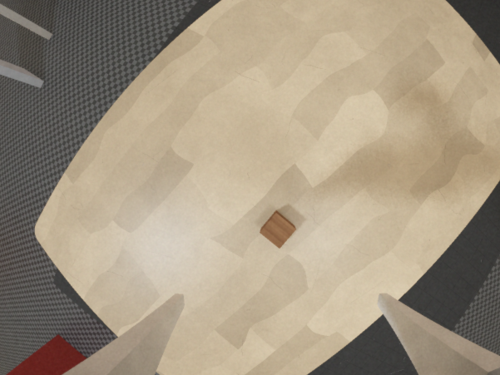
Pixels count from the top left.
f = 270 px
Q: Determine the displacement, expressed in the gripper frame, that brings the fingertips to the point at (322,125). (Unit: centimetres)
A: 5 right, 11 up and 16 forward
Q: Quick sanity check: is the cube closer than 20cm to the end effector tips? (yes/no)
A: Yes.
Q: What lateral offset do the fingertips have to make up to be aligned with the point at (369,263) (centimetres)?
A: 11 right
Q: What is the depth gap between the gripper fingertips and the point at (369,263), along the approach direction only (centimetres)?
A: 15
